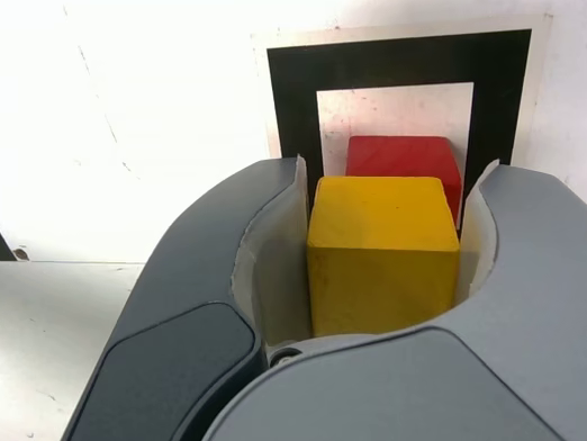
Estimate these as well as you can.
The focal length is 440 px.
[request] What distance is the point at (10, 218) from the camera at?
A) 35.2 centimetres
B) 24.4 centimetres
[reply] B
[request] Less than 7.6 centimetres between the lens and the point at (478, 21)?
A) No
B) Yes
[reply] A
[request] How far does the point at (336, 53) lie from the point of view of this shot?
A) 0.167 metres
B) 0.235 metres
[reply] A
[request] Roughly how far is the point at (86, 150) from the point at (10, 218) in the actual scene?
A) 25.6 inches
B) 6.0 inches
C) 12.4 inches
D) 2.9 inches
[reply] D
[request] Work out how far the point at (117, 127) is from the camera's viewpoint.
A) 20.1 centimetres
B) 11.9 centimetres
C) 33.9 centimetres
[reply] A
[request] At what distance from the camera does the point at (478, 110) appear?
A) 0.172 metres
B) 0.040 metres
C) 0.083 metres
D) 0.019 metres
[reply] A
